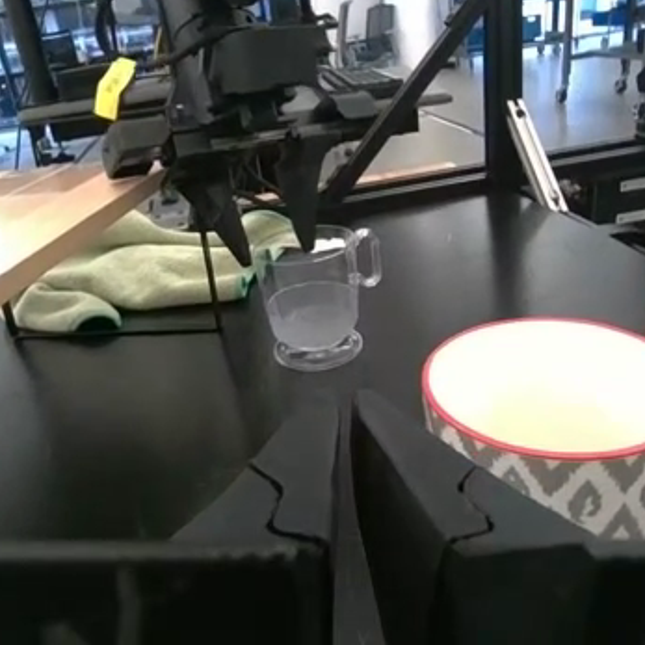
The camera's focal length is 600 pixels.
Teleop check — nudging the hand 0.023 m forward, would it still be short of the white mug seen at (564,434)?
yes
Up-down offset from the TCP line to the white mug seen at (564,434), per the wrist camera?
down 0.035 m
With respect to the gripper, is the white mug seen at (564,434) located on the left or on the right?
right
